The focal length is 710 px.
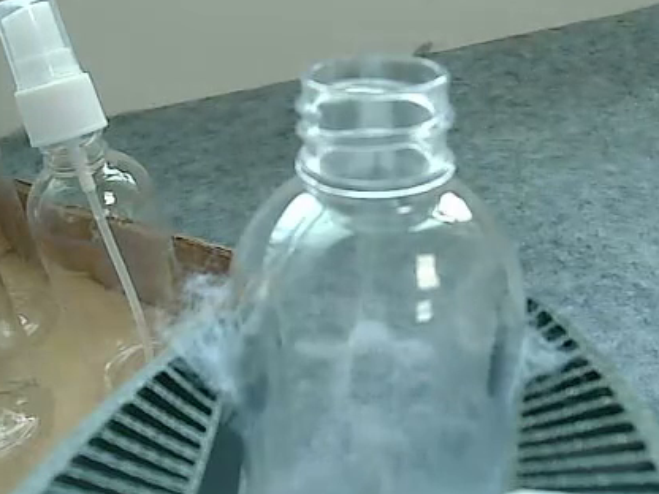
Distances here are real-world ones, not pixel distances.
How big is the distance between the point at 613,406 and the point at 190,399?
57 millimetres

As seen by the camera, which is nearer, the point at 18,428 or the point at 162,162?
the point at 18,428

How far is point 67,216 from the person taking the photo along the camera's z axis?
216 mm

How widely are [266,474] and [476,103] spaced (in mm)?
353

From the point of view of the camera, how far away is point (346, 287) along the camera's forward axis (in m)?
0.102

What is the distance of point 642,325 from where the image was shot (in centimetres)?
28.3

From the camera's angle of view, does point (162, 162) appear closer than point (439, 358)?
No

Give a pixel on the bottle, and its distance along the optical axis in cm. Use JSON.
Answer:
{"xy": [379, 355], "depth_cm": 10.2}

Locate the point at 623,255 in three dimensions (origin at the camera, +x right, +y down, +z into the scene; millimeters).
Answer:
(127, 4, 315)

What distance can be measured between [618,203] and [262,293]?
0.282 metres

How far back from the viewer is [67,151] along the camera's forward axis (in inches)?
8.23

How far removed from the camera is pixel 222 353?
10.8cm

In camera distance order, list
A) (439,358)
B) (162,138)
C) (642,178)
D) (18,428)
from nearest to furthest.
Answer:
(439,358) < (18,428) < (642,178) < (162,138)

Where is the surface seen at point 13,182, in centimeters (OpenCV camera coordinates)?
(-14.2, -2.9, 31.6)

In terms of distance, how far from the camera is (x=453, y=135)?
0.405 m

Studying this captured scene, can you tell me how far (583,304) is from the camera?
0.961 ft

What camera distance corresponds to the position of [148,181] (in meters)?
0.233
